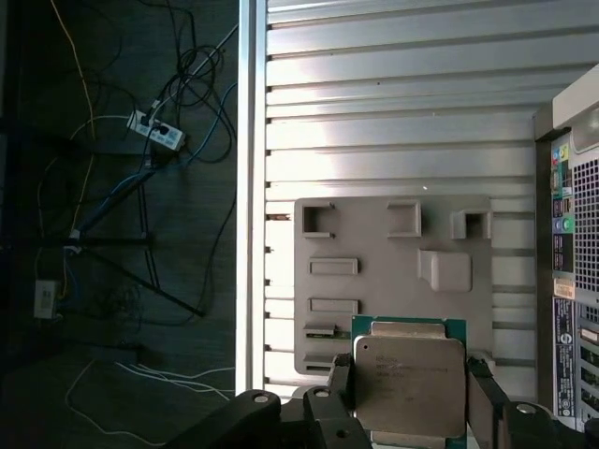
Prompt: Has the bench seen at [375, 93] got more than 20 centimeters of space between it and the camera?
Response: Yep

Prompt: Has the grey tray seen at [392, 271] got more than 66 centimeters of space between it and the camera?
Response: Nope

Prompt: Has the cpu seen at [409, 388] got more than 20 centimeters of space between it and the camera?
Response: Nope

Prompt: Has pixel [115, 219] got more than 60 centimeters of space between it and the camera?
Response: Yep

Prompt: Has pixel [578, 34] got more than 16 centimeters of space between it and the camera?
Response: Yep

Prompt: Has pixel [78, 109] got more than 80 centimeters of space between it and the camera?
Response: Yep

